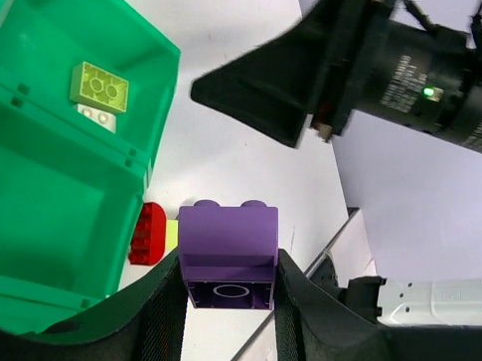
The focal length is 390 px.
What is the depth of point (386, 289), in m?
0.561
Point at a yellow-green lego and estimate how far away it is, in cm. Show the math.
Pixel: (99, 87)
Endpoints: (71, 79), (127, 95)
Apparent size = sqrt((127 - 71)**2 + (95 - 79)**2) = 58 px
Actual size ~ 5.2 cm
Depth = focal length * actual size / apparent size = 390 * 5.2 / 58 = 35.0 cm
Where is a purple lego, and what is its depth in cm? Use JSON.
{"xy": [229, 254], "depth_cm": 12.0}
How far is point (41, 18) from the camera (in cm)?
33.3
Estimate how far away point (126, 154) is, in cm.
30.6
